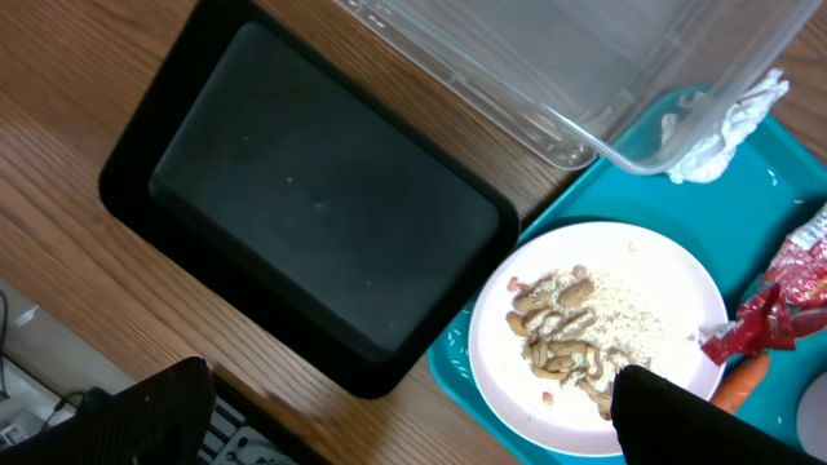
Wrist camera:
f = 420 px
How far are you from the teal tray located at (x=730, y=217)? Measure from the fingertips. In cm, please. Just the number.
31.7

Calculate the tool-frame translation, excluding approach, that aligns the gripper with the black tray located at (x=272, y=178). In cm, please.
11.3 to the left, then 3.5 down

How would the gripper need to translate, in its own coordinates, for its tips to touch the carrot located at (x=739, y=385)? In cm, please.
24.2 to the right, then 16.6 down, then 15.8 forward

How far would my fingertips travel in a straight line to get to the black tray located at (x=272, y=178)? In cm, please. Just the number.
27.4

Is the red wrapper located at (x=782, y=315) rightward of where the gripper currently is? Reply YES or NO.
YES

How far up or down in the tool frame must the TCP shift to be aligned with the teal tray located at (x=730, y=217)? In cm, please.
5.2 down

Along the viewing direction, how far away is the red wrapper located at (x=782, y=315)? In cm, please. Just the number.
29.5

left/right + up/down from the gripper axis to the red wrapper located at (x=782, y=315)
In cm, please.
26.1 to the right, then 11.0 down

